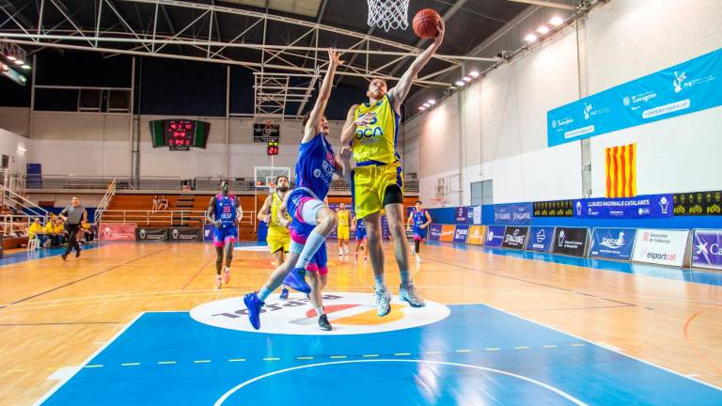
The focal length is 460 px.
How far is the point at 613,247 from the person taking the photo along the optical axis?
13.9 m

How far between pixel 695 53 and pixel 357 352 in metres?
12.9

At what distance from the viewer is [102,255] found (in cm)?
1498

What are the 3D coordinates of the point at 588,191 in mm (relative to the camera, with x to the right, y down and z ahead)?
(7776, -403, 15641)

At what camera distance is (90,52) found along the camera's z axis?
31.6m

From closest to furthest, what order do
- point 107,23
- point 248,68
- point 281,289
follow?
point 281,289, point 107,23, point 248,68

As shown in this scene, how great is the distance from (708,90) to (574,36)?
5897mm

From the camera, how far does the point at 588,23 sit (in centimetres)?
1548

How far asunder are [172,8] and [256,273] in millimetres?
19814

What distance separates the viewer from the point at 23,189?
96.3 ft

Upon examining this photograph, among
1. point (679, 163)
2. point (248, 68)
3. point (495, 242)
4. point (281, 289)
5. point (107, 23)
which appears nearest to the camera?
point (281, 289)

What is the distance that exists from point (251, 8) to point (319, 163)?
864 inches

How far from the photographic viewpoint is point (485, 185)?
22250 millimetres

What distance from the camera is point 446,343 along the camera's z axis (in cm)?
392

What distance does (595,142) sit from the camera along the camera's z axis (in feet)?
50.1

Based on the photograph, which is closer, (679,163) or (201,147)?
(679,163)

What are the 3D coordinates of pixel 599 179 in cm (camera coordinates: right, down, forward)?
(790, -79, 1513)

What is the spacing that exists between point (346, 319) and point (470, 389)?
7.42 feet

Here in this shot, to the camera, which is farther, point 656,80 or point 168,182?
point 168,182

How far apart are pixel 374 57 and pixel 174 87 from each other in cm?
1541

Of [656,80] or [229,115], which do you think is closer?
[656,80]

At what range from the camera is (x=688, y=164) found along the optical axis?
12.0 meters

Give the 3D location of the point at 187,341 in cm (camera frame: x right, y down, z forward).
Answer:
(-151, 121, 399)
